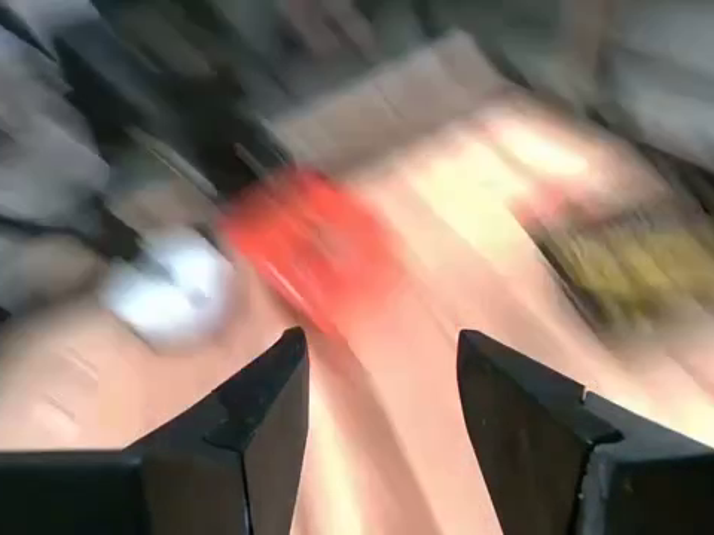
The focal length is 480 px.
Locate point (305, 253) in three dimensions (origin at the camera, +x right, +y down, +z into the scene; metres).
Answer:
(-0.056, -0.015, 0.521)

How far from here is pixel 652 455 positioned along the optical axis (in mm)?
56

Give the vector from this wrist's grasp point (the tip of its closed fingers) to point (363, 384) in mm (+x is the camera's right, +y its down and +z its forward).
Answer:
(-3, 74, 272)

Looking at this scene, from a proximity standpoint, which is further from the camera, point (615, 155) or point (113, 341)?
point (113, 341)

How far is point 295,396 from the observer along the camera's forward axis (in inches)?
3.22

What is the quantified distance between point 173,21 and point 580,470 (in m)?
0.23

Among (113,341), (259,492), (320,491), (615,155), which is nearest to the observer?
(259,492)

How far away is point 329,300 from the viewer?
1.489 ft

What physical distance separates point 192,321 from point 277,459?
1.449 ft

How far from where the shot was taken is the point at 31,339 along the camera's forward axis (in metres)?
0.59

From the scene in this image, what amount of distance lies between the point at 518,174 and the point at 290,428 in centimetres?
48.8

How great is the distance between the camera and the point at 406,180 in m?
0.58

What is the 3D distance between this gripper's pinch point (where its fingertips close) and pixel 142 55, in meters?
0.17

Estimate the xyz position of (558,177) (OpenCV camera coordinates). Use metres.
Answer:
(0.203, -0.091, 0.490)

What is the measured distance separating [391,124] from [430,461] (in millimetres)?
479

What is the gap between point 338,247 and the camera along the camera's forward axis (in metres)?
0.51

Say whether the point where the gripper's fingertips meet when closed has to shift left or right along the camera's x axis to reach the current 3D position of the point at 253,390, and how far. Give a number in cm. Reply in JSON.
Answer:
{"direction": "left", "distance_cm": 2.4}

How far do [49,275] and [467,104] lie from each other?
62.5 centimetres

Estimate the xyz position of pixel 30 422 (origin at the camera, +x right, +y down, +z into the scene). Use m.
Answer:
(-0.331, 0.157, 0.475)

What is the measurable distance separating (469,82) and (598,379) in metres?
0.49

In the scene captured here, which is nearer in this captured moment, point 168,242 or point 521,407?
point 521,407

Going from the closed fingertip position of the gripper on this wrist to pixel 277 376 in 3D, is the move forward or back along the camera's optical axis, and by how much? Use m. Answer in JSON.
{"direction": "back", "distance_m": 0.032}

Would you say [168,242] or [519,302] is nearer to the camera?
[519,302]

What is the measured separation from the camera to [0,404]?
0.51 metres

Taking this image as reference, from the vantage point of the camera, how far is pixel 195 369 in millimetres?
456

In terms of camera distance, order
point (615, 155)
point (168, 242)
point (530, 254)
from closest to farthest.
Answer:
point (530, 254) → point (615, 155) → point (168, 242)

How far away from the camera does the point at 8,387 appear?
1.749 ft
